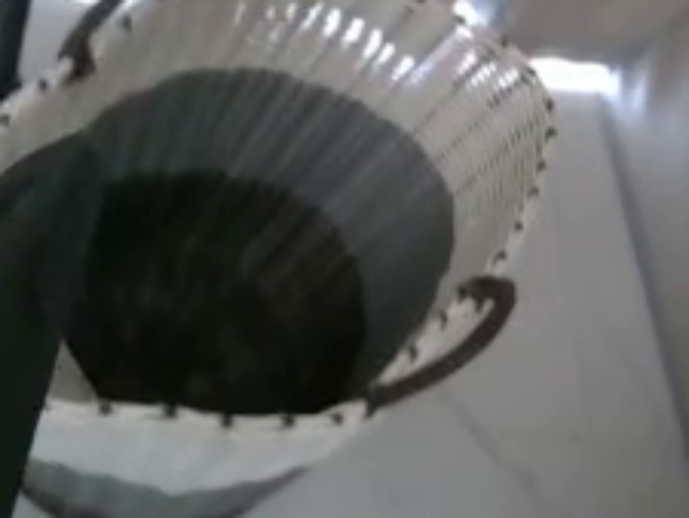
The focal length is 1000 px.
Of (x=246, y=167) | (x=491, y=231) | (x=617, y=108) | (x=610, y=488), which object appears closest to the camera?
(x=491, y=231)

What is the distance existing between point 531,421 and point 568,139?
436 mm

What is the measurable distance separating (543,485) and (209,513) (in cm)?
44.7

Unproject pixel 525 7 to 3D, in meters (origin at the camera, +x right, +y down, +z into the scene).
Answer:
(0.260, -0.362, 1.395)

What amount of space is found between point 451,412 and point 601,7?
2.090 feet

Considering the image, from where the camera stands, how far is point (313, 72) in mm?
856

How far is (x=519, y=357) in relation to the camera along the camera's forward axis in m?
1.220

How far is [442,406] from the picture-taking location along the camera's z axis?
115.0 cm

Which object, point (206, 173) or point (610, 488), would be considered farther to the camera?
point (610, 488)

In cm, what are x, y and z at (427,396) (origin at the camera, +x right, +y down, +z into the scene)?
(9.5, 15.5, 114.7)

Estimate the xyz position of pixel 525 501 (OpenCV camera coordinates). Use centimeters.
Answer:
(20.6, 27.3, 114.2)

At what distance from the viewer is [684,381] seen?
1292 millimetres

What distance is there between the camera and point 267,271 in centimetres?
105.4

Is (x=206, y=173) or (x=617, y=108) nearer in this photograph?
(x=206, y=173)

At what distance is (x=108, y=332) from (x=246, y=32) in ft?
1.173

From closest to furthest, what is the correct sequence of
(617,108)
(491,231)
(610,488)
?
1. (491,231)
2. (610,488)
3. (617,108)

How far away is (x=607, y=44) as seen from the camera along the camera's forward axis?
144.4cm

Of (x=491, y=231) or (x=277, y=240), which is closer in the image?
(x=491, y=231)

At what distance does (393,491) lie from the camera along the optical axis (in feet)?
3.551

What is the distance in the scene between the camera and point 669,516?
1.213 meters

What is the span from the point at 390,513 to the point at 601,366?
1.208ft

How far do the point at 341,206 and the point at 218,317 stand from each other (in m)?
0.175

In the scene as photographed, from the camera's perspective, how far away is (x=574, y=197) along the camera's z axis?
1369mm
